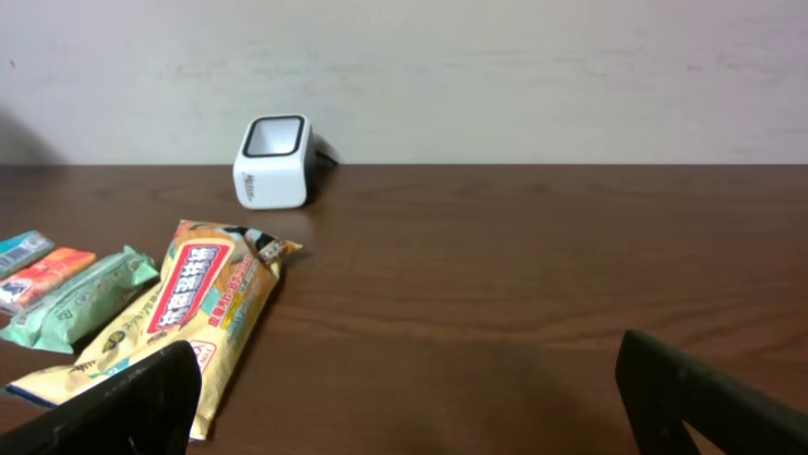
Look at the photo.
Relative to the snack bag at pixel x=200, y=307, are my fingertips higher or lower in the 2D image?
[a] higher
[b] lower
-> b
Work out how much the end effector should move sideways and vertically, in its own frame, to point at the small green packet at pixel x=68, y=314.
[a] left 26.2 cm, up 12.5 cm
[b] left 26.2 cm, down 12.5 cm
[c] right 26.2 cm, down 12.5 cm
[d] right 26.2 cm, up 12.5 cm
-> b
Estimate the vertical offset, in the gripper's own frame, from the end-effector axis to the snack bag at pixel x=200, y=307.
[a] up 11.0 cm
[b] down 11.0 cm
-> b
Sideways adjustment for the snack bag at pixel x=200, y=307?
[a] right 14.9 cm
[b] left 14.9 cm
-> b
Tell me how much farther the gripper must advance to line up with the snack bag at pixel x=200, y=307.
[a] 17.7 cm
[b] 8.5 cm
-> a
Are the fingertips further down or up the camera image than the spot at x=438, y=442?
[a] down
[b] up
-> b
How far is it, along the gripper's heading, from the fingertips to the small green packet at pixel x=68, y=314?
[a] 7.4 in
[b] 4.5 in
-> a
